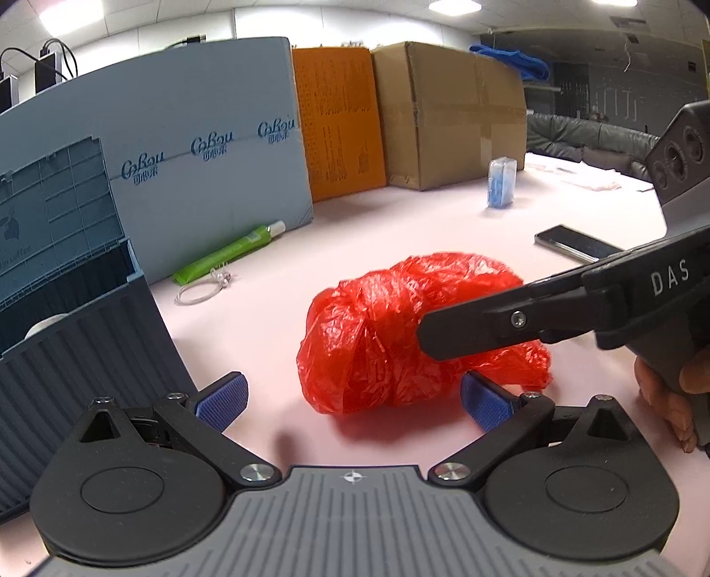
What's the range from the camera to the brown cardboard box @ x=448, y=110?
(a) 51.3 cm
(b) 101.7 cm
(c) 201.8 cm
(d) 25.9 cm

a

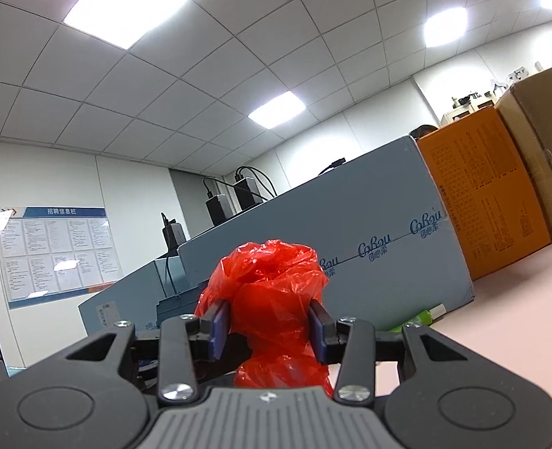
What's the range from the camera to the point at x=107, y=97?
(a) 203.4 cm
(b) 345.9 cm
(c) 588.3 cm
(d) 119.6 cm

a

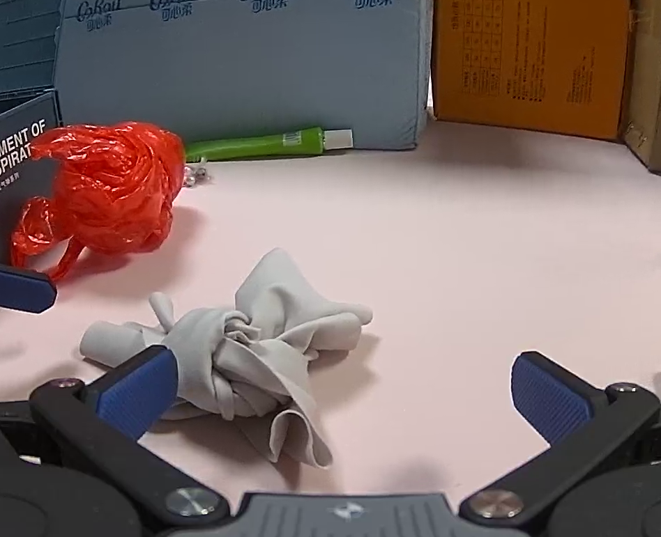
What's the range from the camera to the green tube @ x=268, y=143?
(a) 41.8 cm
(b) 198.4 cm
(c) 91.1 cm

a

